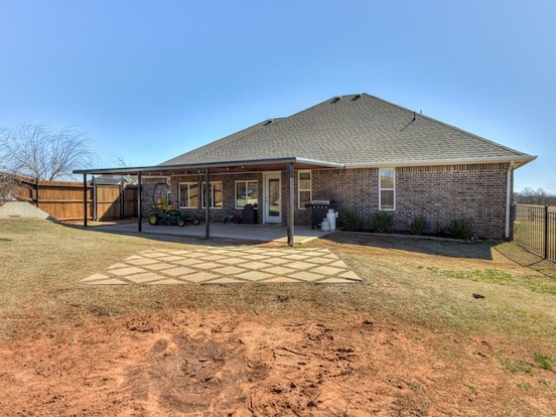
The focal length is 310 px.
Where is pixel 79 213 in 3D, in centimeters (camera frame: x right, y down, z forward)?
(-1099, 24, 1781)

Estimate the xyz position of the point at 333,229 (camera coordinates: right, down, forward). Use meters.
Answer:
(2.23, 0.81, 12.15)

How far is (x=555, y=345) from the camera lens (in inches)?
121

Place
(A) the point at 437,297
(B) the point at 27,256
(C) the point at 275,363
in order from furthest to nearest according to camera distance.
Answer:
(B) the point at 27,256, (A) the point at 437,297, (C) the point at 275,363

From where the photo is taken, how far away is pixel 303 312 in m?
4.03

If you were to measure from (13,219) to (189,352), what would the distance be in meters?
14.9

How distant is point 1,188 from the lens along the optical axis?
10.3m

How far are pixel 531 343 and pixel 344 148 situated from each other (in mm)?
10866

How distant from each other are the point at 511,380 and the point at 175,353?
2.97 m

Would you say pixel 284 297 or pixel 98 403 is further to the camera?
pixel 284 297

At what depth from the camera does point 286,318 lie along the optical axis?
385 cm

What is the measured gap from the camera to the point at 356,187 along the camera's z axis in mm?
12307

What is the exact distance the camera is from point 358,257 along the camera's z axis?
732cm

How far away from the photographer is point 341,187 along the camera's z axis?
1261cm

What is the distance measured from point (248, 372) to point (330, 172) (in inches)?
427

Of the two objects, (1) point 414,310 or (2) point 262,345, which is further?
(1) point 414,310

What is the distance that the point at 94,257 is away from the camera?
287 inches

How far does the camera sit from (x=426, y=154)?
36.0 feet

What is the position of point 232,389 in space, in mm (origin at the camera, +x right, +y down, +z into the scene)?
(-351, 1412, 2479)

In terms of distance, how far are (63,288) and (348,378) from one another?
462 centimetres

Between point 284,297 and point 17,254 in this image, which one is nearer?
point 284,297

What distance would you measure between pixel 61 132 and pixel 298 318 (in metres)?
32.0

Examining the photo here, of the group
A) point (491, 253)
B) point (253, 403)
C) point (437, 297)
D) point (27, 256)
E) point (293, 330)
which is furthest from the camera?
point (491, 253)
